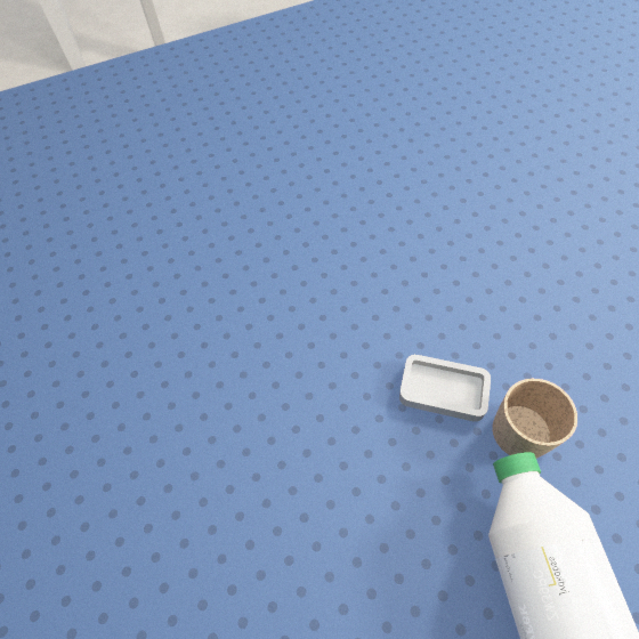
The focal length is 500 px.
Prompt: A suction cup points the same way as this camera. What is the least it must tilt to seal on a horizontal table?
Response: 32 deg.

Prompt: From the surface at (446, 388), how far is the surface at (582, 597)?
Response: 17.7 cm.

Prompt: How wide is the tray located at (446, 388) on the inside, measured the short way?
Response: 3.3 cm.

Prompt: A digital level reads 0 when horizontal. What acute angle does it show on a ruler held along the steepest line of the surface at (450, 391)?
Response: 0 deg.

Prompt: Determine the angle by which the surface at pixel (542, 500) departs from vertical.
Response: 55 deg.

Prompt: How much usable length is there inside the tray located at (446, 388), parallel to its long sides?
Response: 6.1 cm.

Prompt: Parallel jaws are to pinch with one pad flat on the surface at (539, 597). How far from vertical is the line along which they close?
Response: 44 deg.

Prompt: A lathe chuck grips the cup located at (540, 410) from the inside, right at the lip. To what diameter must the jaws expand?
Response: 4.8 cm.

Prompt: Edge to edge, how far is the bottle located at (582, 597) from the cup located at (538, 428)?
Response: 0.4 cm.

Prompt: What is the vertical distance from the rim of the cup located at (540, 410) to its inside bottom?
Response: 4.5 cm.

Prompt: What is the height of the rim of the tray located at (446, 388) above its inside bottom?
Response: 0.8 cm.

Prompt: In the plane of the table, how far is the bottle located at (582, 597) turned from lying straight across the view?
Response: 81 deg.

